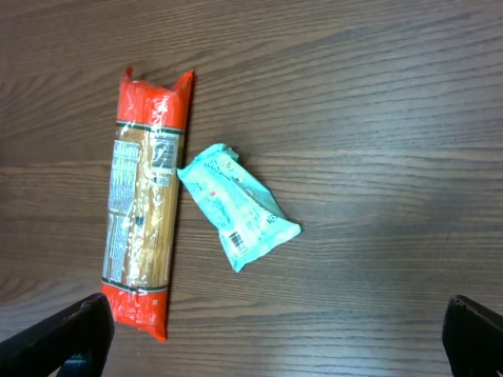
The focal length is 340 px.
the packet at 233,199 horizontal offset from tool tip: Left 5 cm.
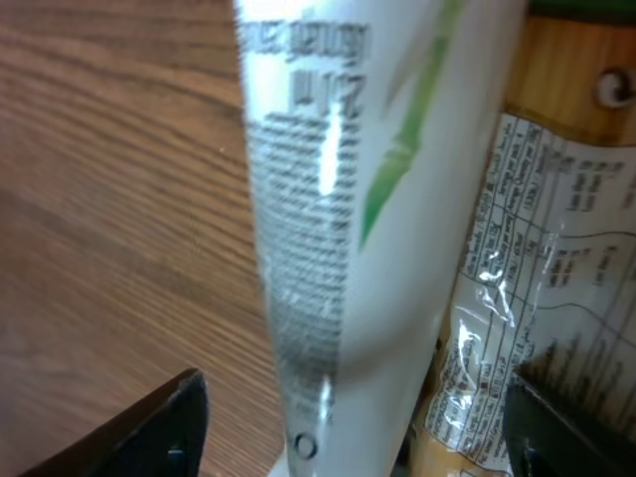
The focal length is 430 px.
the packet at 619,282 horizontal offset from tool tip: Right 5 cm.
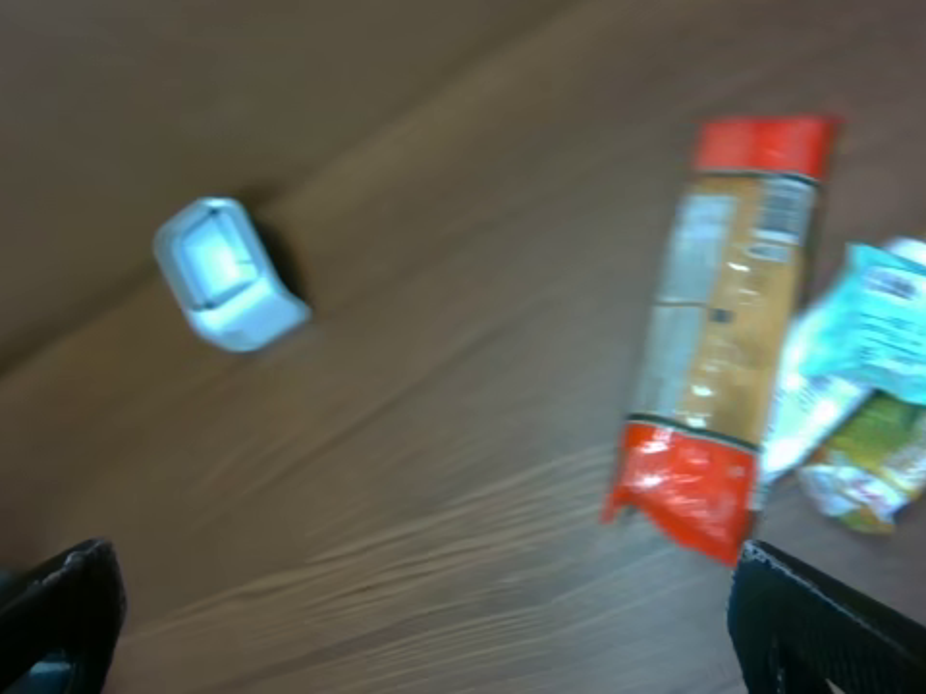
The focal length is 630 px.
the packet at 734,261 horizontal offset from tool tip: Right 20 cm.
